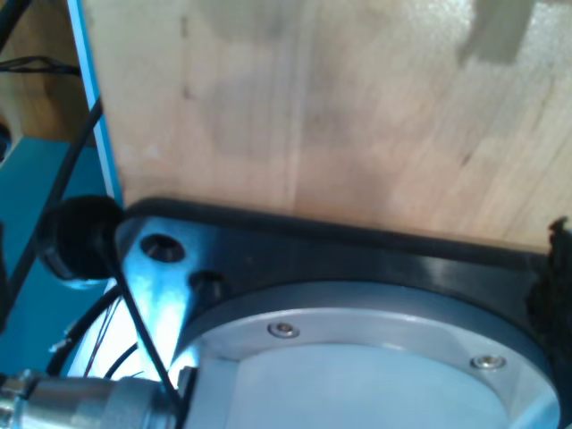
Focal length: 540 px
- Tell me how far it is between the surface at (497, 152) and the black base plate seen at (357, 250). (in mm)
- In the real scene, the surface at (497, 152) and the black base plate seen at (357, 250) are separated by 37 mm, point to point.
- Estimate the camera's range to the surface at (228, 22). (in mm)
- The distance between the lens and the surface at (228, 22) is 93 mm.
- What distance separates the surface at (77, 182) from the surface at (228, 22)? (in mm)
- A string stretched from the surface at (77, 182) to the surface at (228, 22) would measure 1115 mm.
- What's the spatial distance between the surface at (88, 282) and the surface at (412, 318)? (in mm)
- In the real scene, the surface at (88, 282) and the surface at (412, 318) are separated by 82 mm, point to point.
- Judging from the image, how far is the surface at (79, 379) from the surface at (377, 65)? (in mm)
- The estimated distance from the surface at (377, 65) to the surface at (79, 379) is 122 mm.
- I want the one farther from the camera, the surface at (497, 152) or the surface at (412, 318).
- Depth comparison of the surface at (497, 152) and the surface at (412, 318): the farther is the surface at (412, 318).
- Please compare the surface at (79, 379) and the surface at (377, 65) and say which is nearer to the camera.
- Of the surface at (377, 65) and the surface at (79, 379), the one nearer the lens is the surface at (377, 65).
